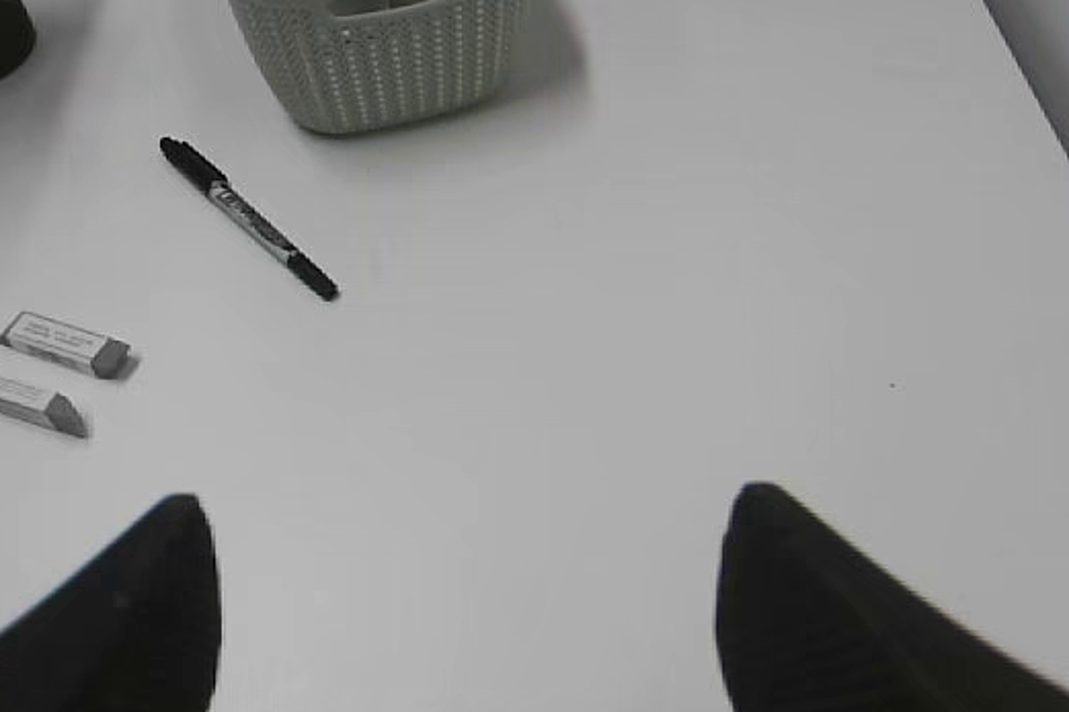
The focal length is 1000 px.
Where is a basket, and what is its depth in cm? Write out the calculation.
Location: (339, 23)
Endpoints: (236, 18), (526, 18)
Size in pixels = 526 - 236 = 290 px
True size ~ 13.9 cm
Distance from the camera = focal length * true size / size in pixels = 1000 * 13.9 / 290 = 47.9 cm
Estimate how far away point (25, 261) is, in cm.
47.6
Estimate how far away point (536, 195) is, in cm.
48.4
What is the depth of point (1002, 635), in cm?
34.3
